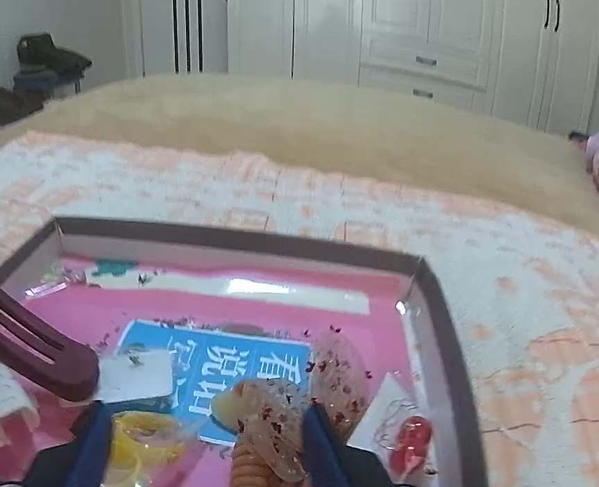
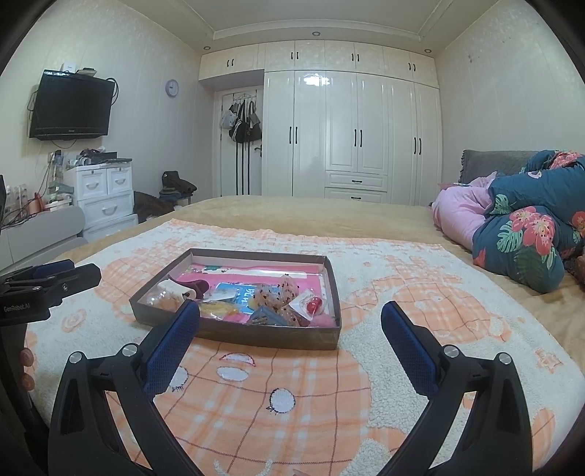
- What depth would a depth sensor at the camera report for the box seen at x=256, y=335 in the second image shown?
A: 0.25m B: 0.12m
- A
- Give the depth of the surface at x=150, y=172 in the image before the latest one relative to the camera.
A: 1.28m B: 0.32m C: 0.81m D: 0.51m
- D
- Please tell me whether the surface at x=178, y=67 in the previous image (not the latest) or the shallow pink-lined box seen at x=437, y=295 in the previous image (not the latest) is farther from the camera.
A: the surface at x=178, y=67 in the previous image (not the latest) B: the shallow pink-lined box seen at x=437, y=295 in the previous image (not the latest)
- A
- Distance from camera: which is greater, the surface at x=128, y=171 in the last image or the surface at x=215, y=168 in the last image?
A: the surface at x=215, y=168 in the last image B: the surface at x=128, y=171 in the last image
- A
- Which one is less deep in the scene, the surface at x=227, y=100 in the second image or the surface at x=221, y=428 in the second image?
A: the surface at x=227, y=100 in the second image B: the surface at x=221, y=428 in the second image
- B
